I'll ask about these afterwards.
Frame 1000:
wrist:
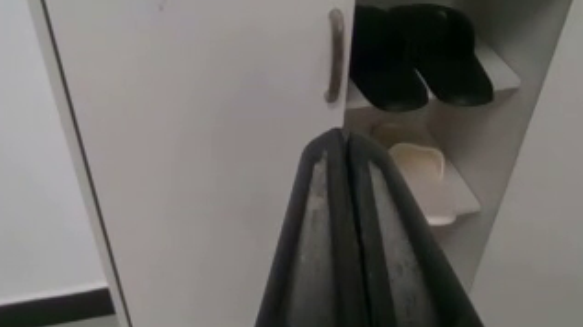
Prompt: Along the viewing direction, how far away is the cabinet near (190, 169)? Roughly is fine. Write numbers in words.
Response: Sixty centimetres.

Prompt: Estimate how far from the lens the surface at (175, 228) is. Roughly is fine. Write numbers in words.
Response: Sixty-five centimetres.

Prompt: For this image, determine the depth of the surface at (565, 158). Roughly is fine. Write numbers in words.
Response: Seventy-two centimetres.

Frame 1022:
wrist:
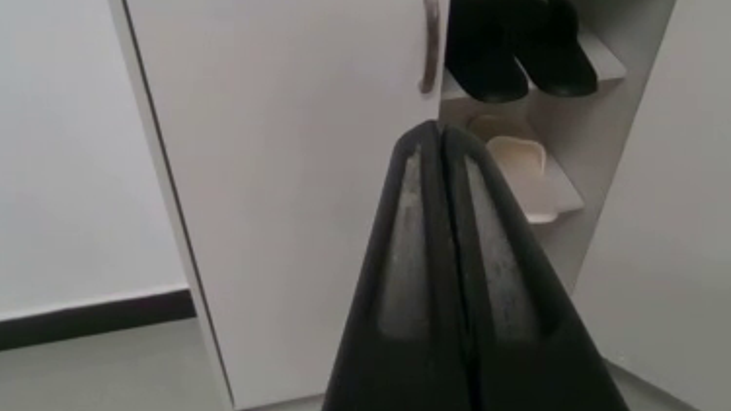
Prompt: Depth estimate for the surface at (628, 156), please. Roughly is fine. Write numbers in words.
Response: Seventy-four centimetres.

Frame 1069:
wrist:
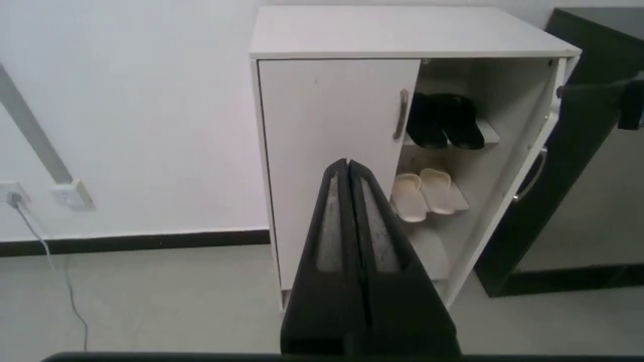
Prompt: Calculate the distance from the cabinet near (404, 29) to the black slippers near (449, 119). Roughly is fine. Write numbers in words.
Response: Twenty-seven centimetres.

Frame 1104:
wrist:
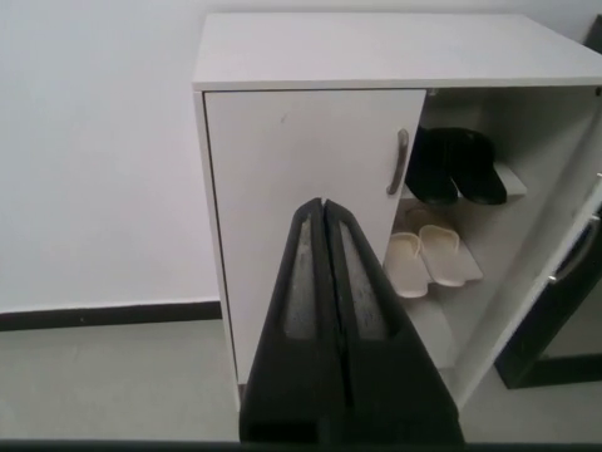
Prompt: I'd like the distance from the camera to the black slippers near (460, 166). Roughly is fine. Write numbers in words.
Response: Seventy-four centimetres.

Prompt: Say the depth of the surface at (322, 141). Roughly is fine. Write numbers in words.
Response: Fifty centimetres.

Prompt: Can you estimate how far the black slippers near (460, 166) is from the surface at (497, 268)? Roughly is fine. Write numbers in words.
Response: Twenty-two centimetres.

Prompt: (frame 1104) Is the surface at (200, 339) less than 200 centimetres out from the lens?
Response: Yes.

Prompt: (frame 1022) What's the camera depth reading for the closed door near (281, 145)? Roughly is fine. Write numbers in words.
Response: Fifty-nine centimetres.

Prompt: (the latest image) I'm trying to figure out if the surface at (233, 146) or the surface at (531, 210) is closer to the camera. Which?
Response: The surface at (233, 146).

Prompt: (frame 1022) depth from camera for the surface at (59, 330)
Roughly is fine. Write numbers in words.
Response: One hundred twelve centimetres.

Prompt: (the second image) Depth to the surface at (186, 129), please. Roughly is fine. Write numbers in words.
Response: Fifty-five centimetres.

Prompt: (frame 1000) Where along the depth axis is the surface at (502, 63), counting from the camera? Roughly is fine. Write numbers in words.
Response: Seventy-nine centimetres.

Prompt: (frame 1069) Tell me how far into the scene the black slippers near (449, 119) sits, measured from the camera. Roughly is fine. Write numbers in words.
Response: Seventy-eight centimetres.

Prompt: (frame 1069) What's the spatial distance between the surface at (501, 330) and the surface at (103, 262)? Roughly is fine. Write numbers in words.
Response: One hundred thirty-five centimetres.

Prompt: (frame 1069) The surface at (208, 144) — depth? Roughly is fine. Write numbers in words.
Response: Ninety-three centimetres.

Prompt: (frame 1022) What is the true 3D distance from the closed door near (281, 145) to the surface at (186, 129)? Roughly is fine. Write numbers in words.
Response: Nine centimetres.

